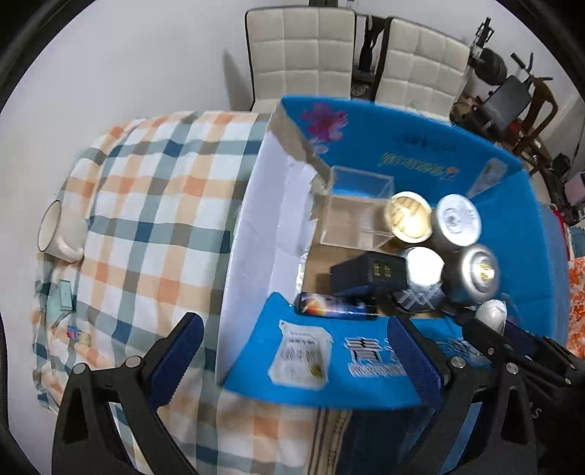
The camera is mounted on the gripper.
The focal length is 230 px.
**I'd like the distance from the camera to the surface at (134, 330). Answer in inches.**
8.8

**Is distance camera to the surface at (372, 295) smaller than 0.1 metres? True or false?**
False.

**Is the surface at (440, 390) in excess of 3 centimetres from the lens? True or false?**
True.

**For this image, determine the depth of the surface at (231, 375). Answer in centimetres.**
12.4

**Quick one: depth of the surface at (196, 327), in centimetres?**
10.0

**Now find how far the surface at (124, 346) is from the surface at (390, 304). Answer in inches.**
13.3

